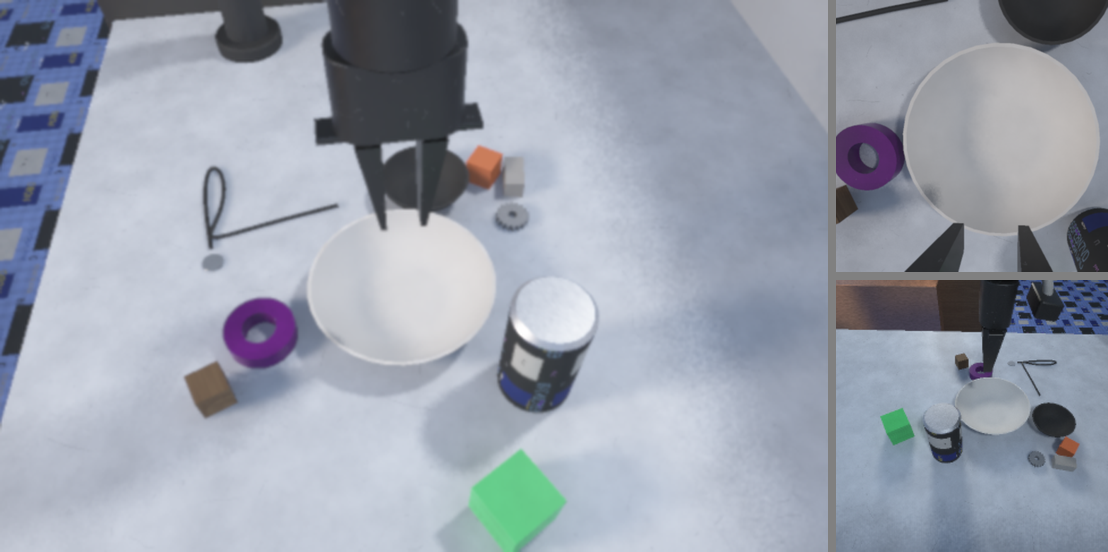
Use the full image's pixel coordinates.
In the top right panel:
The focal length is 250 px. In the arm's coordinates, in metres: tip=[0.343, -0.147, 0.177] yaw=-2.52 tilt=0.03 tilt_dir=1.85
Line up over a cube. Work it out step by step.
Cube: pixel (838, 205)
Going straight down, the gripper lands at: (1004, 160)
Error right in the picture ≈ -0.168 m
Error up in the picture ≈ -0.051 m
Picture right, in the arm's axes = (cos(yaw), sin(yaw)) = (cos(-2.52), sin(-2.52)) = (-0.813, -0.582)
Picture up, in the arm's axes = (-sin(yaw), cos(yaw)) = (0.582, -0.813)
Move = error right · picture right + error up · picture up = -0.168 · (-0.813, -0.582) + (-0.051) · (0.582, -0.813) = (0.107, 0.139) m
Target = tip + move = (0.343, -0.147) + (0.107, 0.139) = (0.450, -0.008) m
Distance to move = √(0.107² + 0.139²) = 0.175 m
Lined up before moving (within 0.02 m)? 0.175 ≥ 0.02, so no
